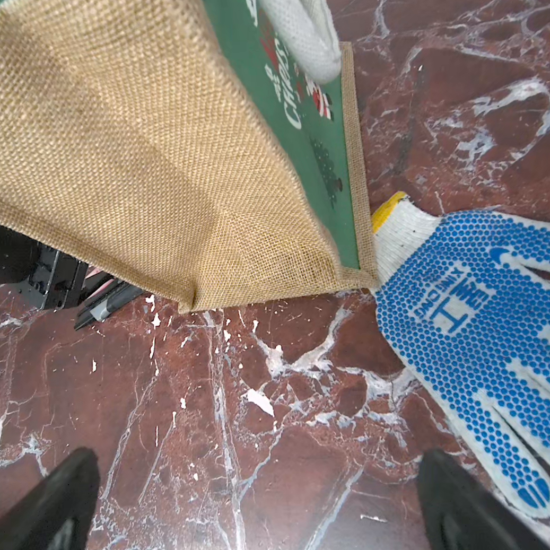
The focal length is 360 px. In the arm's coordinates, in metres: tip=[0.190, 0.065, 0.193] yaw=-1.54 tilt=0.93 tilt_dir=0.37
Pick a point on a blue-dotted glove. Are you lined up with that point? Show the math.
Blue-dotted glove: pixel (529, 337)
Going straight down, the gripper lands at: (364, 436)
Offset right in the image ≈ 0.110 m
Offset up in the image ≈ 0.058 m
Image right, in the arm's axes = (cos(yaw), sin(yaw)) = (cos(-1.54), sin(-1.54)) = (0.031, -1.000)
Image up, in the arm's axes = (-sin(yaw), cos(yaw)) = (1.000, 0.031)
Move = offset right × image right + offset up × image up = 0.110 × (0.031, -1.000) + 0.058 × (1.000, 0.031) = (0.061, -0.108) m
Target = tip + move = (0.190, 0.065) + (0.061, -0.108) = (0.251, -0.043) m
Length of the move = √(0.061² + (-0.108)²) = 0.124 m
Lined up (within 0.02 m)? 0.124 ≥ 0.02, so no
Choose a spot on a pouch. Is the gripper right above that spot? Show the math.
Pouch: pixel (115, 150)
Going straight down, the gripper lands at: (364, 436)
Offset right in the image ≈ -0.091 m
Offset up in the image ≈ 0.135 m
Image right, in the arm's axes = (cos(yaw), sin(yaw)) = (cos(-1.54), sin(-1.54)) = (0.031, -1.000)
Image up, in the arm's axes = (-sin(yaw), cos(yaw)) = (1.000, 0.031)
Move = offset right × image right + offset up × image up = -0.091 × (0.031, -1.000) + 0.135 × (1.000, 0.031) = (0.132, 0.095) m
Target = tip + move = (0.190, 0.065) + (0.132, 0.095) = (0.322, 0.160) m
Length of the move = √(0.132² + 0.095²) = 0.163 m
Lined up (within 0.02 m)? 0.163 ≥ 0.02, so no
